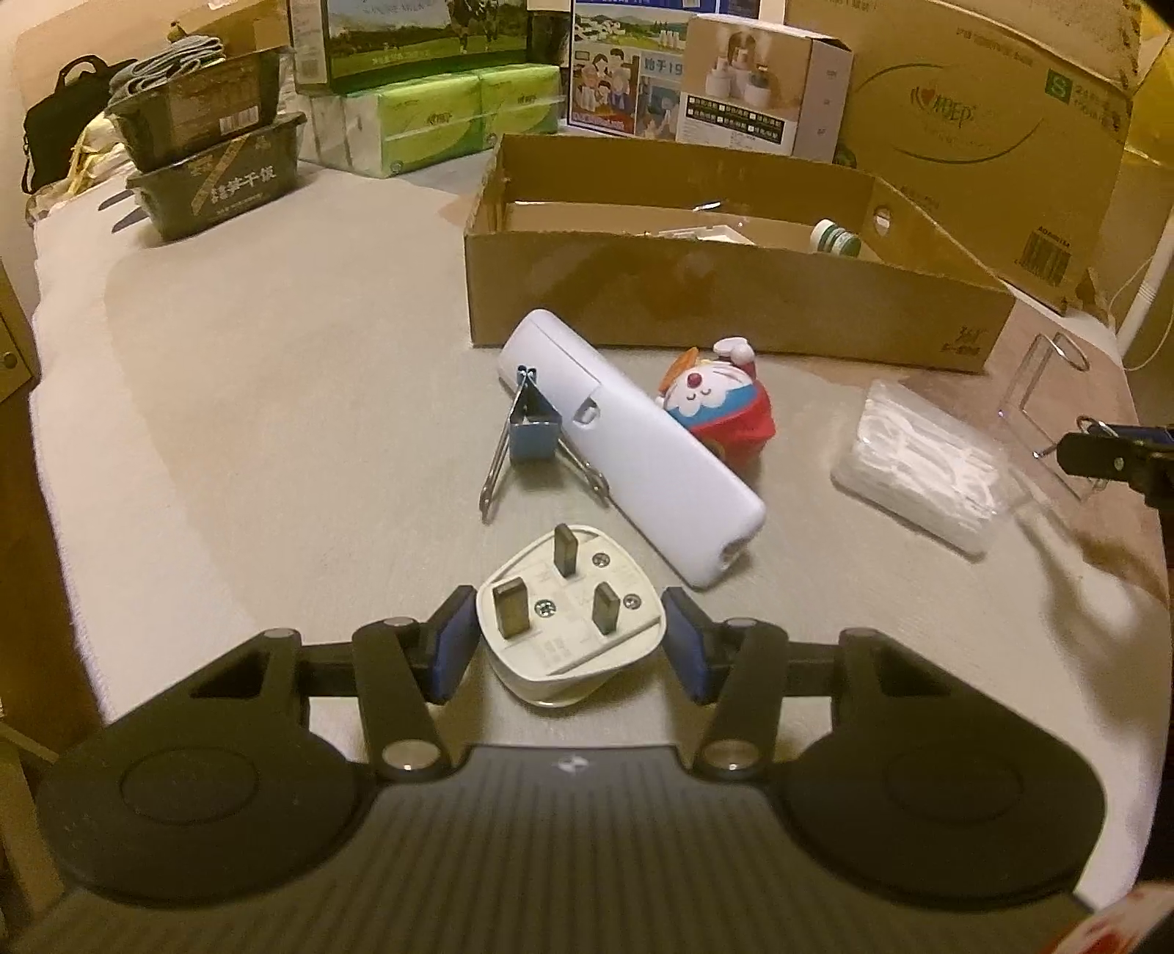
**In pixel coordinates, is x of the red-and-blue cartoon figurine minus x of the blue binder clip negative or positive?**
positive

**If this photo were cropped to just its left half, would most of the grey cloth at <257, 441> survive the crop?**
yes

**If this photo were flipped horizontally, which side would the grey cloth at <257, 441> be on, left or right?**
right

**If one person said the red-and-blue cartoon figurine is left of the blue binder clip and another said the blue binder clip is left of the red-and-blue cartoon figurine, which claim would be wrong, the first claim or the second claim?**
the first claim

